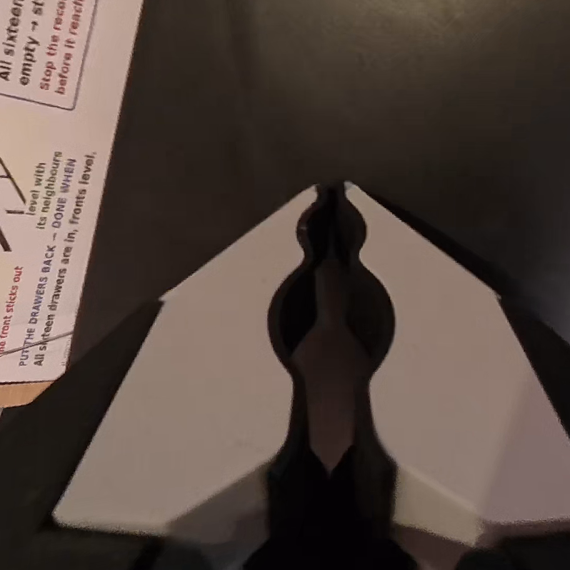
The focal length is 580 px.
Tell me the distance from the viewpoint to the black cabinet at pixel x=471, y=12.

0.126 m

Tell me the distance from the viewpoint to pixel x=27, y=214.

0.262 m

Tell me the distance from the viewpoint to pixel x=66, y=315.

0.299 m

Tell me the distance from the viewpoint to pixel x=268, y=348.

0.089 m

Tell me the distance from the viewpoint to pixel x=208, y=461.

0.073 m

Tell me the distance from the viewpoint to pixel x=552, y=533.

0.062 m

